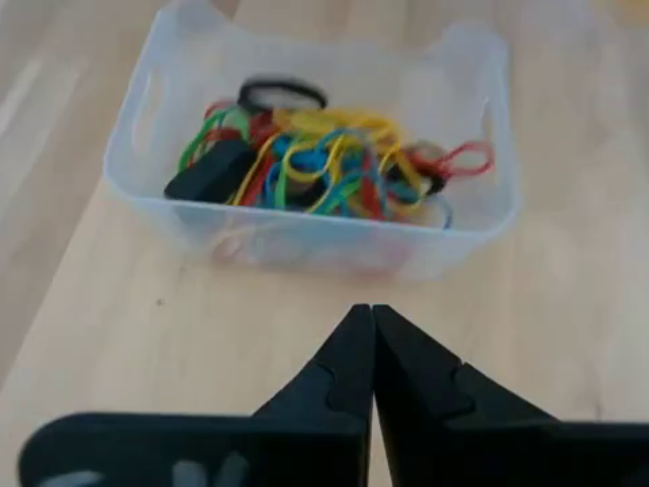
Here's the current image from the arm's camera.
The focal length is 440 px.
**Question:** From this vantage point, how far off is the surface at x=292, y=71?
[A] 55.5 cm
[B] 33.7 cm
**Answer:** B

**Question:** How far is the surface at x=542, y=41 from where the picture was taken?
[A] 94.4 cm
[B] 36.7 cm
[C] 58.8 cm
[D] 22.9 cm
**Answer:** B

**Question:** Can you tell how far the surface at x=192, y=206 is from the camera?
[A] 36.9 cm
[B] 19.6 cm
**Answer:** B

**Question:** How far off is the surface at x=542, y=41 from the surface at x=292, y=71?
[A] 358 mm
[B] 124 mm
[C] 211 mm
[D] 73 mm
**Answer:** C

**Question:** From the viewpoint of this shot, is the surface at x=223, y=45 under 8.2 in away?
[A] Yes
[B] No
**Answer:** B

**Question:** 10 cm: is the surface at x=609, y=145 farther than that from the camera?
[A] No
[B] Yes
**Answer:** B

